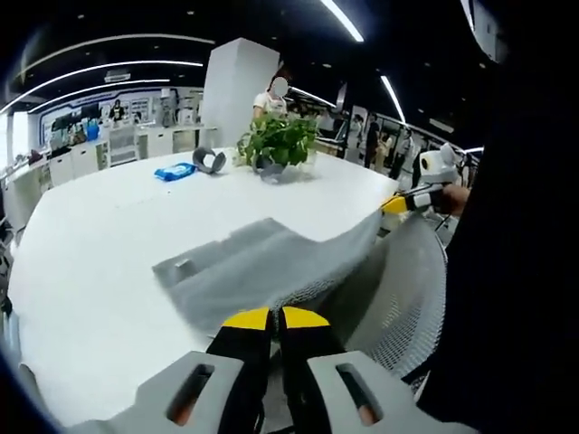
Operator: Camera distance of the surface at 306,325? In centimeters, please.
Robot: I'd say 8.1 cm.
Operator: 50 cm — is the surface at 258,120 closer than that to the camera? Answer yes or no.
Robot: No
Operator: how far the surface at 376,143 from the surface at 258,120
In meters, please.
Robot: ~4.835 m
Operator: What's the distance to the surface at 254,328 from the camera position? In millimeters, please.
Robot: About 80 mm.
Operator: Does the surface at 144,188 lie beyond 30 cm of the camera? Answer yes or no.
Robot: Yes
